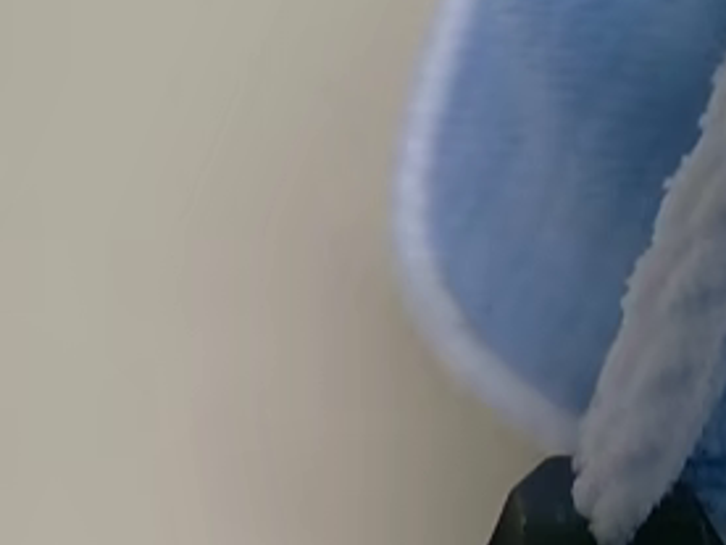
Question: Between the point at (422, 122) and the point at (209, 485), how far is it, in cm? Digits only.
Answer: 8.8

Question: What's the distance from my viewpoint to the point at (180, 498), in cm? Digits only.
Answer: 21.7

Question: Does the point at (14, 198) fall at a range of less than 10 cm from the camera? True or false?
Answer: false

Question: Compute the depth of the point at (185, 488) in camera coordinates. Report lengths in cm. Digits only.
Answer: 21.6

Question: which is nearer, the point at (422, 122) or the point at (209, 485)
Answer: point at (422, 122)

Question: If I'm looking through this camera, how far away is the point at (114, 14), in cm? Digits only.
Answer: 21.8

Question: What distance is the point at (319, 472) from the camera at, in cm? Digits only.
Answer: 20.1

